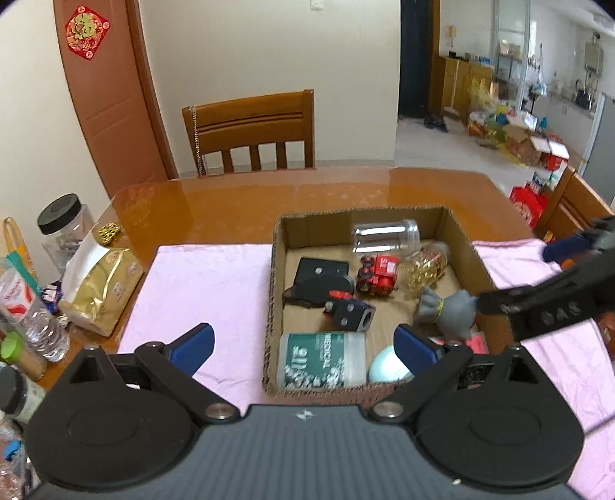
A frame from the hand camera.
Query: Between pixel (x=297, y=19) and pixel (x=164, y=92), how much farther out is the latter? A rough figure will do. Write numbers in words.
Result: one foot
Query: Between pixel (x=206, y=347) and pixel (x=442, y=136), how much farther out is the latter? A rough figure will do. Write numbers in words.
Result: eight feet
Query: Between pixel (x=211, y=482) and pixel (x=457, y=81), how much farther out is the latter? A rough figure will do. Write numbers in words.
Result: nine feet
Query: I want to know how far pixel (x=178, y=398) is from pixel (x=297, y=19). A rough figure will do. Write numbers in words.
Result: seven feet
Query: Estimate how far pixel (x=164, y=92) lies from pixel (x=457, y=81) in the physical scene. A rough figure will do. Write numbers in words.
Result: eleven feet
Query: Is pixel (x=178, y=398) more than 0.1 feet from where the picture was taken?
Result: yes
